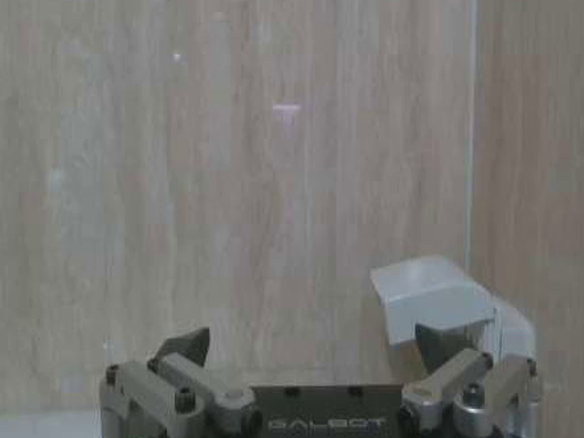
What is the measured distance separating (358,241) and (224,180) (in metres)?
0.174

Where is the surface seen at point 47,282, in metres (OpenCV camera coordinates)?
(-0.304, 0.059, 0.533)

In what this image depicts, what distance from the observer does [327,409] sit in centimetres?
12.3

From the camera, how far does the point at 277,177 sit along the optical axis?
521mm

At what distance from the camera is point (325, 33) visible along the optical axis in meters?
0.502

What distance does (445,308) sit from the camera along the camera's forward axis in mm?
394

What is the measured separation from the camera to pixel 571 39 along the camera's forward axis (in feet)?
1.112

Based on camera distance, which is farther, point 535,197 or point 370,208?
point 370,208

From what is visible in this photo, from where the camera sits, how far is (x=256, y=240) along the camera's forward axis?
0.530 metres

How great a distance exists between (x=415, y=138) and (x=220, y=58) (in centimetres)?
24.4

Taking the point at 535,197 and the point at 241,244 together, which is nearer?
the point at 535,197

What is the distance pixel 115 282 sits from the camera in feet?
1.755

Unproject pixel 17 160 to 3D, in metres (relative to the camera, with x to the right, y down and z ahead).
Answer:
(-0.327, -0.052, 0.512)

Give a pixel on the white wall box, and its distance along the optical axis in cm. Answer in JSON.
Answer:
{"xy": [440, 299], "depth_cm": 39.4}

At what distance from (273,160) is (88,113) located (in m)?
0.223

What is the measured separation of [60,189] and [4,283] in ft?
0.381

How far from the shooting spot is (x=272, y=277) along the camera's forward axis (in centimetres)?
53.6
